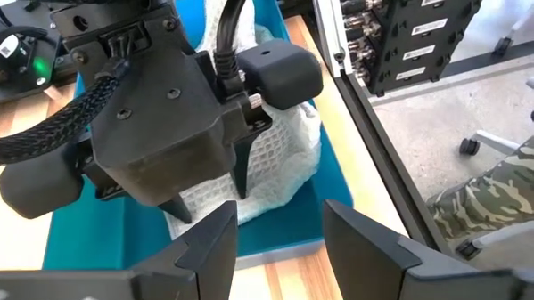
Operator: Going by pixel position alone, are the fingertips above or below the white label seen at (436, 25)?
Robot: The fingertips appear below the white label seen at (436, 25) in the photo.
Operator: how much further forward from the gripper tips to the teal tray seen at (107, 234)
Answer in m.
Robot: The approach-axis offset between the TCP and the teal tray seen at (107, 234) is 0.104 metres.
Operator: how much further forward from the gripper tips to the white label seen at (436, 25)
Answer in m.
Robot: The approach-axis offset between the TCP and the white label seen at (436, 25) is 0.338 metres.
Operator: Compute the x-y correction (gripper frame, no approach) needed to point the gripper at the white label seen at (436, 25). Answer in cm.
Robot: To center the white label seen at (436, 25) on the tool axis, the gripper moves 24.3 centimetres right and 9.9 centimetres up.
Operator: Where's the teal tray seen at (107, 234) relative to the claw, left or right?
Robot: Aligning the TCP with the teal tray seen at (107, 234) requires a shift to the left.
